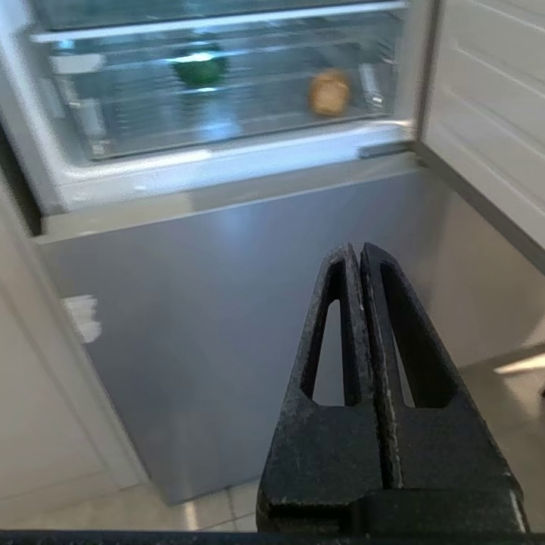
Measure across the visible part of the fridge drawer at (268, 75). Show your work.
True size ≈ 46.8 cm
Edges: (61, 99), (395, 61)
Apparent size = sqrt((395 - 61)^2 + (99 - 61)^2) = 336 px
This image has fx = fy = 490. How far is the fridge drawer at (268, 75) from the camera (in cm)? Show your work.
Distance = focal length * true size / apparent size = 490 * 46.8 / 336 = 68.2 cm
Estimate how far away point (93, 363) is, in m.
0.785
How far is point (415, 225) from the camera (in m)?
0.828
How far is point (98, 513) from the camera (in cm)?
113.5
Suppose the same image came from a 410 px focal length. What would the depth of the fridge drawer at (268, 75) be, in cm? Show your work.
Distance = focal length * true size / apparent size = 410 * 46.8 / 336 = 57.1 cm
